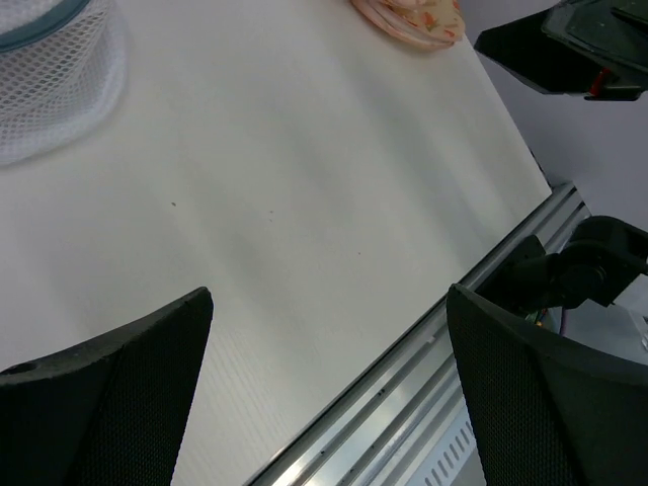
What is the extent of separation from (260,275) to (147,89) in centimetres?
18.1

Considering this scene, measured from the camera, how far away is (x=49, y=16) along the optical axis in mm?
190

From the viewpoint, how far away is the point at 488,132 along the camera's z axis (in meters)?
0.590

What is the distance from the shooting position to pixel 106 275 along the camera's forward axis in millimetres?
274

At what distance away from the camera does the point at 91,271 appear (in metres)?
0.270

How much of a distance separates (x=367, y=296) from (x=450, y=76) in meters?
0.375

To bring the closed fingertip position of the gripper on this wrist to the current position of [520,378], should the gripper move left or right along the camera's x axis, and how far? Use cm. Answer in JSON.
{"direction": "right", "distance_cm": 4.5}

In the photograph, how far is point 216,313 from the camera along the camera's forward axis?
1.008 feet

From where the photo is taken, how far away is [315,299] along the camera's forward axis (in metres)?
0.357

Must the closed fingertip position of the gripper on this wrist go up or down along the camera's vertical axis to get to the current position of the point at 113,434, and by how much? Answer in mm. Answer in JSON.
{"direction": "down", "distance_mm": 22}

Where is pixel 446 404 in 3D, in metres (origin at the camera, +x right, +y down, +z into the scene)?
(0.118, 0.162, 0.401)

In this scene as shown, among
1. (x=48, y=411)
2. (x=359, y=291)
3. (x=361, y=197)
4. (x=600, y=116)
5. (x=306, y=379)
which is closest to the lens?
(x=48, y=411)

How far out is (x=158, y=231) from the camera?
30.0 cm

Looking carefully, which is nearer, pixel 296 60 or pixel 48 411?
pixel 48 411

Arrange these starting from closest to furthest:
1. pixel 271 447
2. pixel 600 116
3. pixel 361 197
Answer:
pixel 271 447 → pixel 361 197 → pixel 600 116

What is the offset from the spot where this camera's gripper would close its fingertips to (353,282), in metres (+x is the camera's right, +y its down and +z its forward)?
(0.025, 0.018, 0.235)

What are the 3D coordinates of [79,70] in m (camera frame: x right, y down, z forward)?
(-0.161, -0.113, 0.253)

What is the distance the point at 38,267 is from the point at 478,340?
0.271 meters

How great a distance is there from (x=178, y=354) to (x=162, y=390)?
0.013 m

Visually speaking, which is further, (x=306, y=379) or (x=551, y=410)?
(x=306, y=379)

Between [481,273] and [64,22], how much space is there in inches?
17.84

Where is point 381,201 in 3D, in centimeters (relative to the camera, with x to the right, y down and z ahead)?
(5.6, -4.7, 43.3)

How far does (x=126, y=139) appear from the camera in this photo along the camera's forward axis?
306 mm

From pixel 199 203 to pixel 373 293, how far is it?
18.4 cm

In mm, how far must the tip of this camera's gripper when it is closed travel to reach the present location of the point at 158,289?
188

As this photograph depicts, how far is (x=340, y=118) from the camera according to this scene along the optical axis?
434mm
